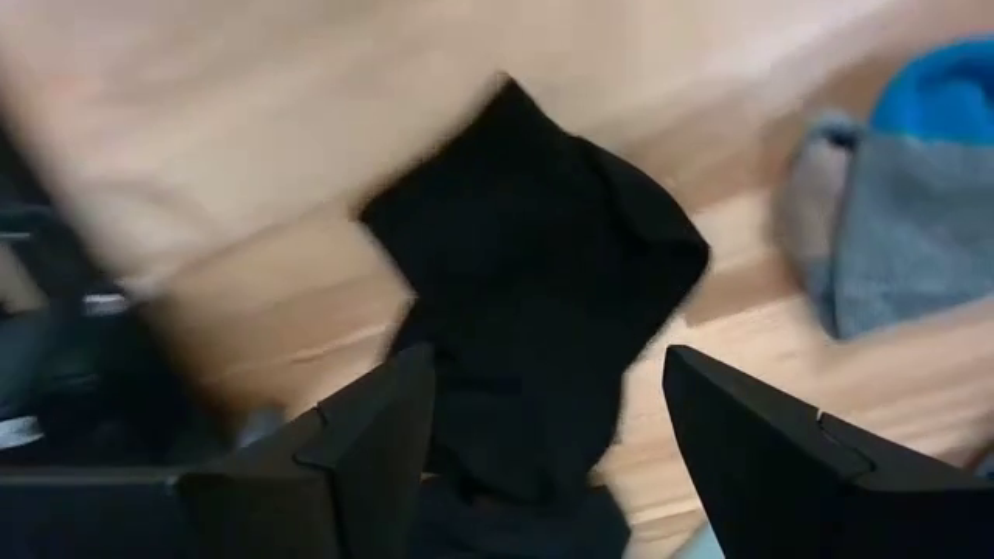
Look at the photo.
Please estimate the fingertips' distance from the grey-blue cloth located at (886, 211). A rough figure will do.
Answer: 0.15 meters
